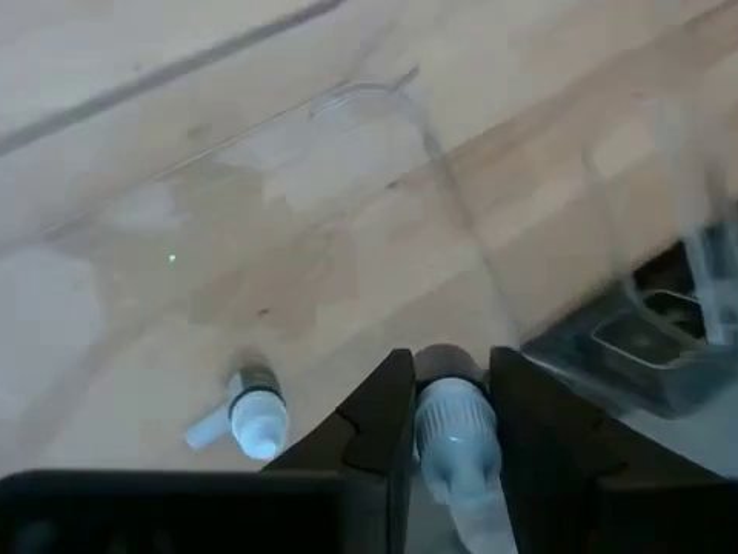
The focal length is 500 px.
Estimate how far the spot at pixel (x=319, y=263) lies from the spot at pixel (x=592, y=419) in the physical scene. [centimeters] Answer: About 13.9 cm, straight-line.
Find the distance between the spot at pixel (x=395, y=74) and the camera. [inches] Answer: Around 7.6 in.
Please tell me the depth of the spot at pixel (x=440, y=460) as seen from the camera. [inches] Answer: Looks like 3.2 in.
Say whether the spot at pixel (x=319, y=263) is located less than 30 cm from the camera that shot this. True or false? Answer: true
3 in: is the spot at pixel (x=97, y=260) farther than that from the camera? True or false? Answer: true
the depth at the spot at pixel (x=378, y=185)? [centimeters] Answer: I'd estimate 19.7 cm.
